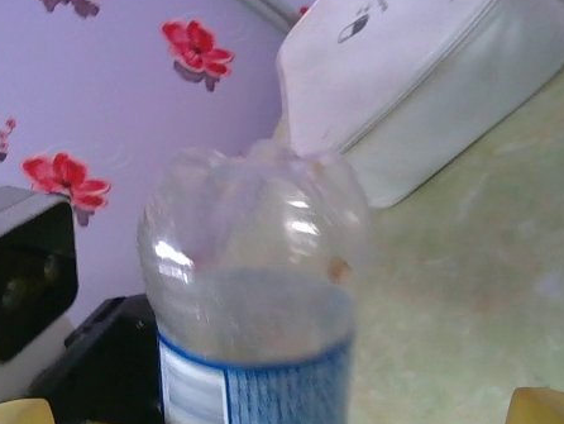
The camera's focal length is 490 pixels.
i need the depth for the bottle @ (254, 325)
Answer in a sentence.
The camera is 4.9 inches from the bottle @ (254, 325).
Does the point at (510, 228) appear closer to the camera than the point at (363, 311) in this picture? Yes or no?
Yes
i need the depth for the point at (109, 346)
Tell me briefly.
Somewhere near 7.3 inches.
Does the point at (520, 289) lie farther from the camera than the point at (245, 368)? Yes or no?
Yes
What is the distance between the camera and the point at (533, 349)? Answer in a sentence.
It's 11.4 inches away.
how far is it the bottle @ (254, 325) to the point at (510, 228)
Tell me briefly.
10.7 inches or so.
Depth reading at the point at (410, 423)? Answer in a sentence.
It's about 13.1 inches away.
